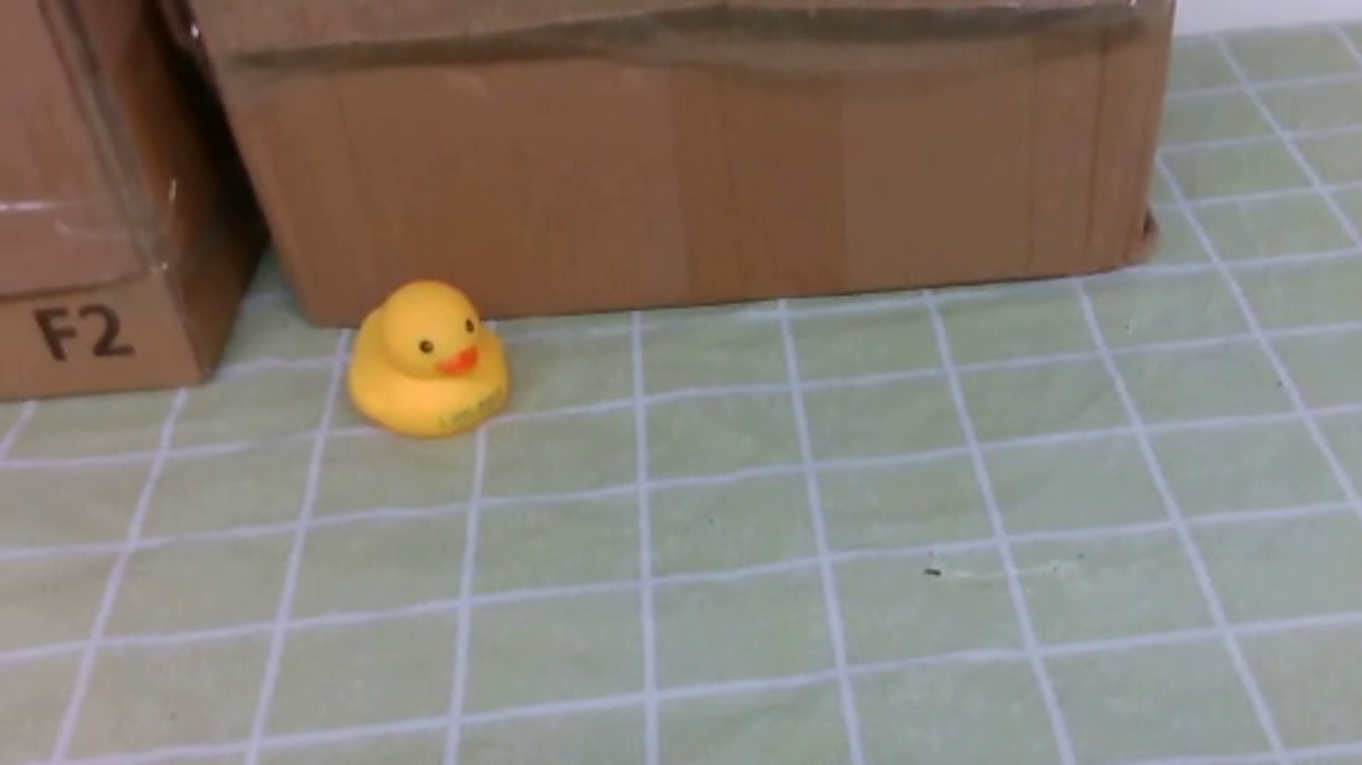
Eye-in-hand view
Measured across, the small yellow duck comes to 45 mm.
Measured from the camera, the small yellow duck is 443 mm away.
